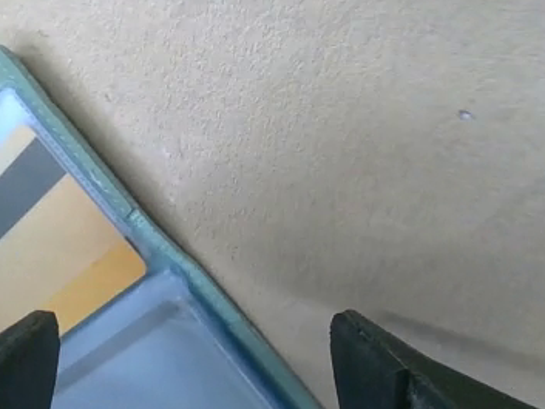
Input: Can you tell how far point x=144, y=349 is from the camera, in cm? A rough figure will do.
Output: 18
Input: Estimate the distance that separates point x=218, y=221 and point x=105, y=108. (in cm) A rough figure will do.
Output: 4
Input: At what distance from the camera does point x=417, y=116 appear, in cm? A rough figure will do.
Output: 14
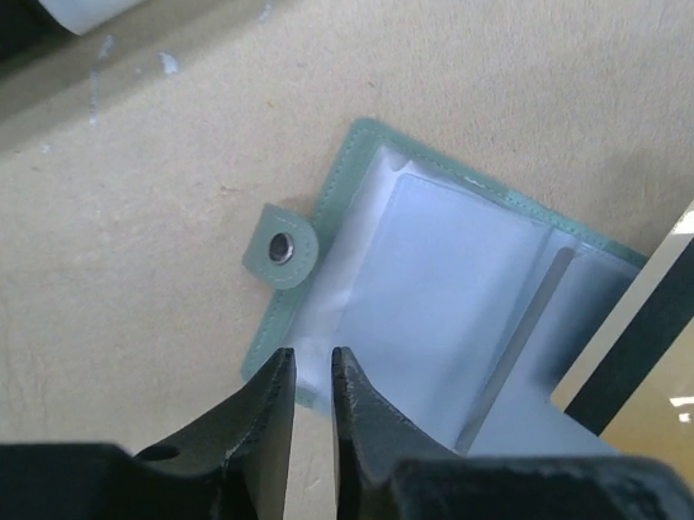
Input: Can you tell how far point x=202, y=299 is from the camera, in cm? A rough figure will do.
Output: 18
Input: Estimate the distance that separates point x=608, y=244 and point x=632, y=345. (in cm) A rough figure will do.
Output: 4
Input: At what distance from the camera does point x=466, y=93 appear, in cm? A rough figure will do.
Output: 17
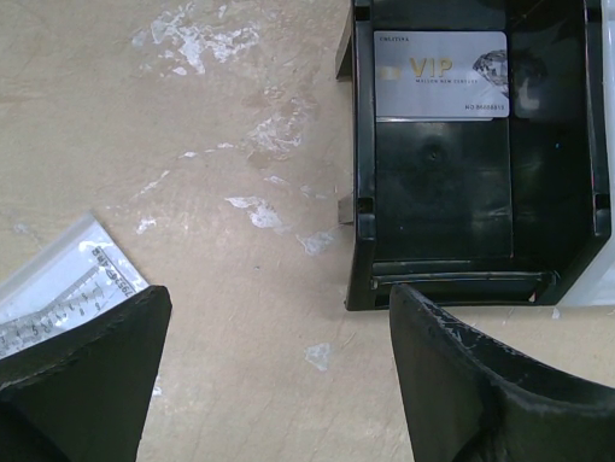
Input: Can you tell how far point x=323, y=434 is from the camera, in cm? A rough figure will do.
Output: 29
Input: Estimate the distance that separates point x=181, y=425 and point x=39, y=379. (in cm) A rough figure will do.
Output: 24
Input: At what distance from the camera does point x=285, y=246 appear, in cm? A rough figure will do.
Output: 29
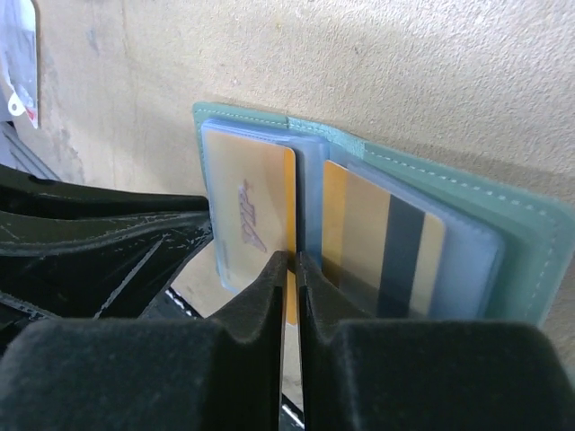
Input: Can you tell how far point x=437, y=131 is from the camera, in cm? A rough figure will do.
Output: 10
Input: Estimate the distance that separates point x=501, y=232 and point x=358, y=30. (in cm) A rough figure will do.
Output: 7
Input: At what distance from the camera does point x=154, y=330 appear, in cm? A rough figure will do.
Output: 3
